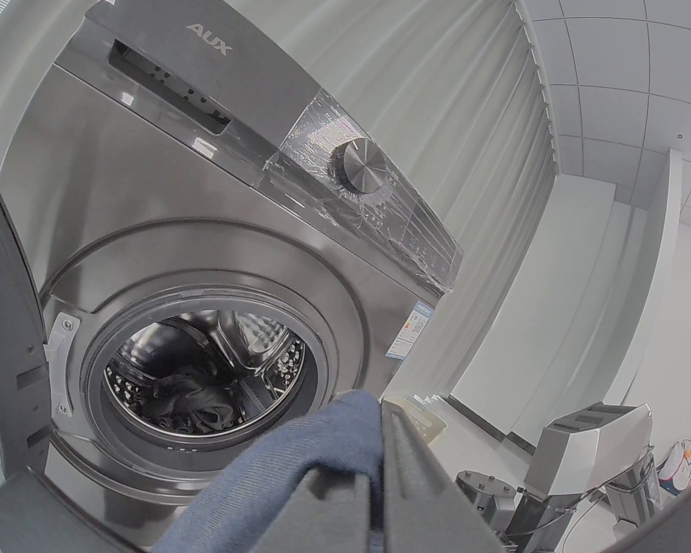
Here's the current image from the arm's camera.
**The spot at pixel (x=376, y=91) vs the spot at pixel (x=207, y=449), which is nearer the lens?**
spot at pixel (x=207, y=449)

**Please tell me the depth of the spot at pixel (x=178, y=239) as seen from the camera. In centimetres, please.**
19.4

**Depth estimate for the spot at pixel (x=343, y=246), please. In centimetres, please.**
27.9

